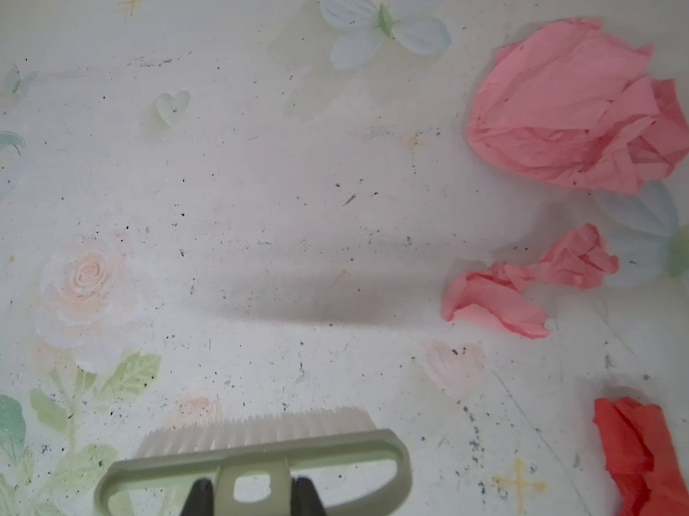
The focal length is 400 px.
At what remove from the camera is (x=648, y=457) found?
0.23 metres

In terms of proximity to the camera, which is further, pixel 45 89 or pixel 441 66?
pixel 45 89

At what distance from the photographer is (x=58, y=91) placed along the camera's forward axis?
0.35m

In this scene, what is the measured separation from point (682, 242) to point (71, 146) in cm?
45.3

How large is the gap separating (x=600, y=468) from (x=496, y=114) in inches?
7.85

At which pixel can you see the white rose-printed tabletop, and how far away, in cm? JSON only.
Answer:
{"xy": [250, 176], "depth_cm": 30.9}

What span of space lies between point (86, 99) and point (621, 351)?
45.1cm

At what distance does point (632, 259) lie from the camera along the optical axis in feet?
0.91

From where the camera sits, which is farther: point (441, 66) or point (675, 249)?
point (441, 66)

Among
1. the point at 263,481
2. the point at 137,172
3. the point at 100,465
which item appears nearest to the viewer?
the point at 263,481

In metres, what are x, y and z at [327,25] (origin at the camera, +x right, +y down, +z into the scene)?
(-0.018, -0.180, 0.342)

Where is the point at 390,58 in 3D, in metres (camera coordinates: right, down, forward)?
(0.030, -0.142, 0.328)

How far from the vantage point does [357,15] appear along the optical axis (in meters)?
0.34

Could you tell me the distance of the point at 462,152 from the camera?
0.991 ft

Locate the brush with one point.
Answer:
(261, 439)

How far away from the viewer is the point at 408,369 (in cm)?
26.4

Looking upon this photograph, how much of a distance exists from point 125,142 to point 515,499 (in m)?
0.37

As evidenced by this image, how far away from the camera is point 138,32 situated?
1.185ft

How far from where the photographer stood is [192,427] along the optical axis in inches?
10.14
